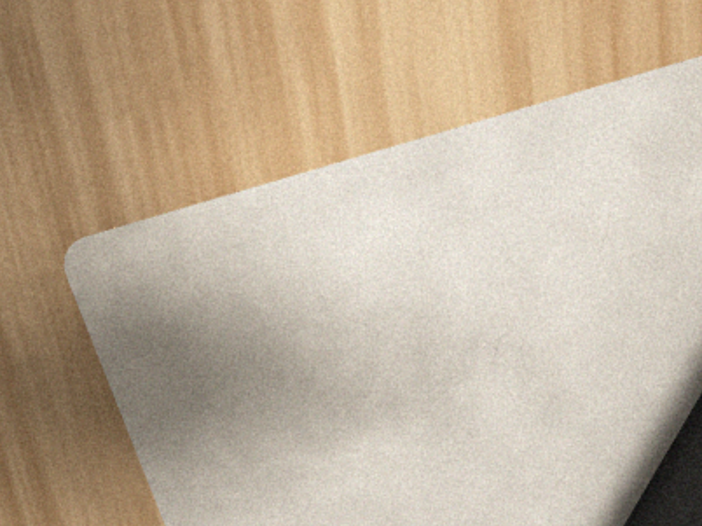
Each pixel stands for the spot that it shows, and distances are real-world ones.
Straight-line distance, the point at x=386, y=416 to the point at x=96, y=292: 10.2 centimeters.
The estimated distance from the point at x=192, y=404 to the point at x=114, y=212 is 6.9 centimeters.
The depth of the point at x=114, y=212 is 20.7 centimeters.
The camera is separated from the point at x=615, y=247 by 21.3 centimeters.
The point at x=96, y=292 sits 21.4 centimeters from the camera.
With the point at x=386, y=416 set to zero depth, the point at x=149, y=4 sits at -3.9 centimeters.
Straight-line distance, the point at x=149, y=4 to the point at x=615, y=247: 15.6 centimeters.
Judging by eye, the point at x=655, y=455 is 23.3 centimeters from the camera.
